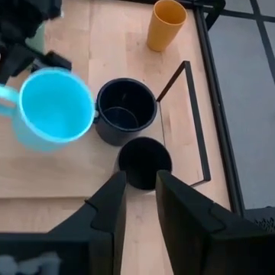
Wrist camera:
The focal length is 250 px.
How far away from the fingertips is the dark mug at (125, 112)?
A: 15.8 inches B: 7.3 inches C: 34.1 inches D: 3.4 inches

A: 15.8 inches

